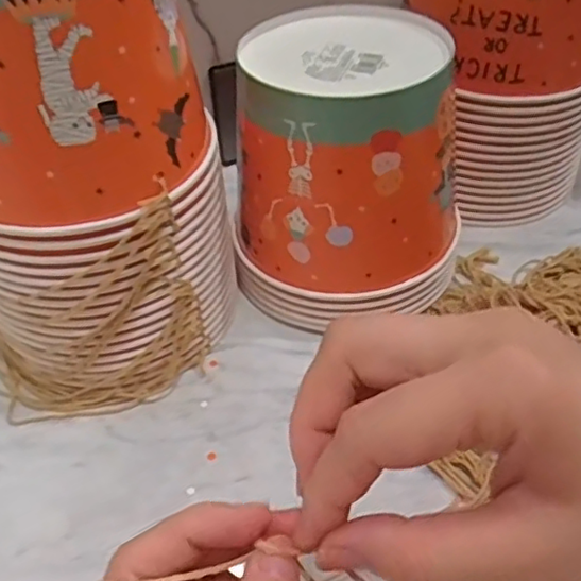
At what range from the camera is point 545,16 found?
0.431 meters

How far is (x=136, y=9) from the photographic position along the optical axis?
1.005ft

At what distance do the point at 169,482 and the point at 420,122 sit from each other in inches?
9.92

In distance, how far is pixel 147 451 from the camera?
402mm

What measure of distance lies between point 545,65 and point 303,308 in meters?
0.235

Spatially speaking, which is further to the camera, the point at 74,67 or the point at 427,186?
the point at 427,186

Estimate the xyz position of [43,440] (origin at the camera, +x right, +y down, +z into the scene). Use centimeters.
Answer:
(-15.2, 9.2, 41.1)

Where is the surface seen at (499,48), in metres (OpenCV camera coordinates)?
(0.141, -0.163, 0.448)

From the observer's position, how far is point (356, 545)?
194 millimetres

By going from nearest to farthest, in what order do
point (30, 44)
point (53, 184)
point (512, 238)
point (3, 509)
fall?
1. point (30, 44)
2. point (53, 184)
3. point (3, 509)
4. point (512, 238)

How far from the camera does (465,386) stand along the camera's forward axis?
17.1cm

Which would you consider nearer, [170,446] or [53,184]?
[53,184]

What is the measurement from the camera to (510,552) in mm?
179

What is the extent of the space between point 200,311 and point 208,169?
90 millimetres

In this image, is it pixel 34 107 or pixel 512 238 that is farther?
pixel 512 238

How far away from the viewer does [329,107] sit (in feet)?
1.253

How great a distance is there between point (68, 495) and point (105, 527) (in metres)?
0.033

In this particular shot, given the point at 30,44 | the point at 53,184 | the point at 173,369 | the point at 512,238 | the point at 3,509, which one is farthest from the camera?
the point at 512,238

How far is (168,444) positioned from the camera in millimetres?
404

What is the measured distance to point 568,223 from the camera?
1.787 ft

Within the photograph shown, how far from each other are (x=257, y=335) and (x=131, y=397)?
0.314 feet

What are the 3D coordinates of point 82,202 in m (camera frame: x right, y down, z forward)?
(-0.104, -0.044, 0.336)

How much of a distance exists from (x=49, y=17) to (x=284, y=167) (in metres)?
0.153
